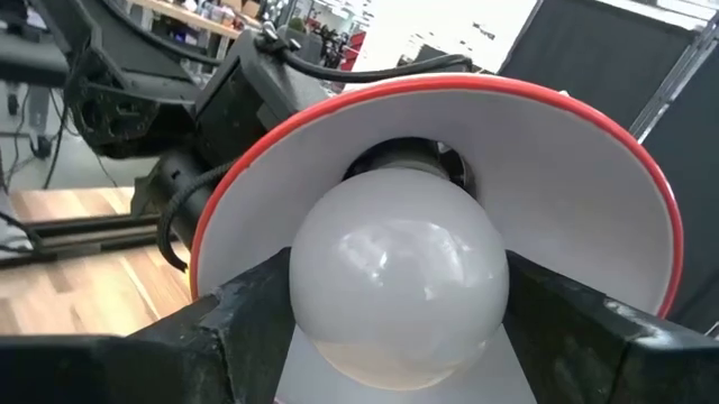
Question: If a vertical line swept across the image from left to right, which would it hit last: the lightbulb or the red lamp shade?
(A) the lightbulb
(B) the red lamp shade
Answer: B

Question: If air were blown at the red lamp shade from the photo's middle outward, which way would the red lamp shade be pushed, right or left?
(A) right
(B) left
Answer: A

